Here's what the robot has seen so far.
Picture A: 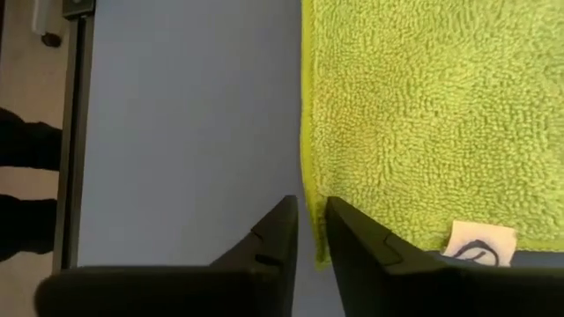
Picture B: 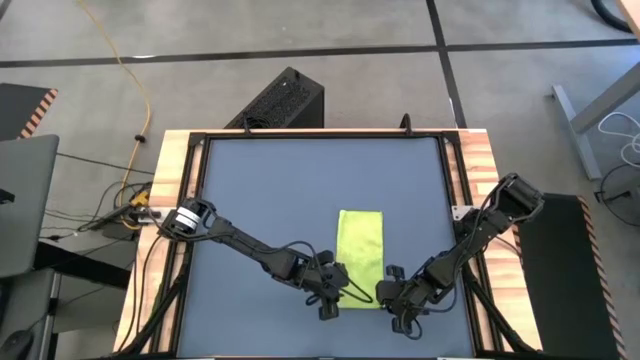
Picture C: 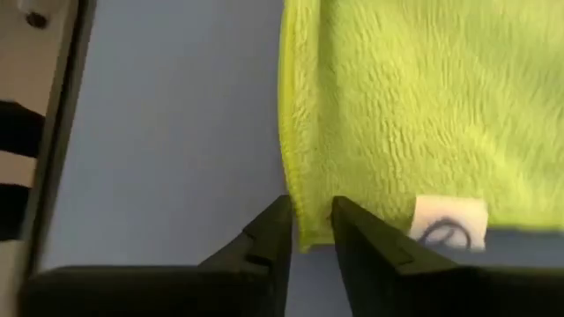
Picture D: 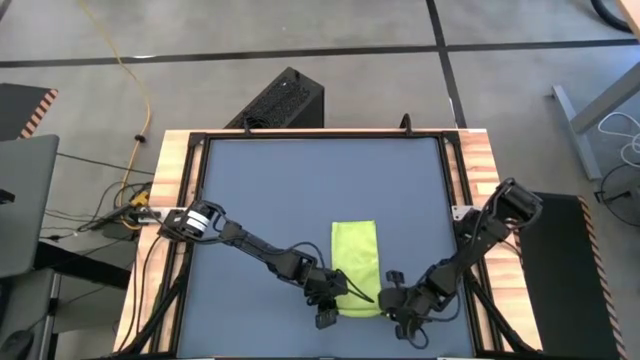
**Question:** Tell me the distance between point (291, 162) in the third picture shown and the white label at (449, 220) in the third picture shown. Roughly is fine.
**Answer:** 6 centimeters

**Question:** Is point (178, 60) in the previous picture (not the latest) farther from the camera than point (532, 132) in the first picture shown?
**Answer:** yep

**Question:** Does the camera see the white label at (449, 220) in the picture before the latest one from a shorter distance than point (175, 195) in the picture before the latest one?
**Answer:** yep

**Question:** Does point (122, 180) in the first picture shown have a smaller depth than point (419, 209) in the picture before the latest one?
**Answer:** nope

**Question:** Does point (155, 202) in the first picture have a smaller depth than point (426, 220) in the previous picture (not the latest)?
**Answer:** nope

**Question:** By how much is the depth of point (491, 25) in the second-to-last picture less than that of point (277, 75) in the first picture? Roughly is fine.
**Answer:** 5 centimeters

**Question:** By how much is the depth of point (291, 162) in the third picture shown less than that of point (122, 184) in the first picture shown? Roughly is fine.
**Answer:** 6 centimeters

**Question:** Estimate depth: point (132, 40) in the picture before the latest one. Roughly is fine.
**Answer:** 17 centimeters

